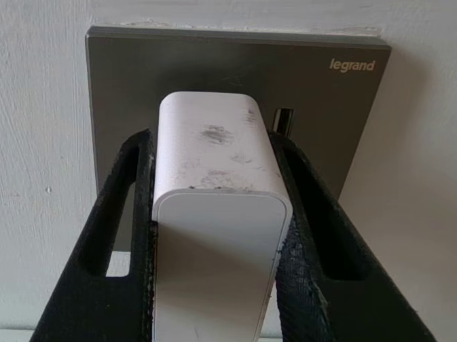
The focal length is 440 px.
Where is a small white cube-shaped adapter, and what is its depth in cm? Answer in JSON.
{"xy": [222, 211], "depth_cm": 9.3}
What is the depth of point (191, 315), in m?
0.113
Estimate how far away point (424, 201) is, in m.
0.162
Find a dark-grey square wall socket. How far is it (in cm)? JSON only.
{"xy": [309, 75], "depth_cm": 12.3}
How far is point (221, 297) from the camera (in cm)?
10.9
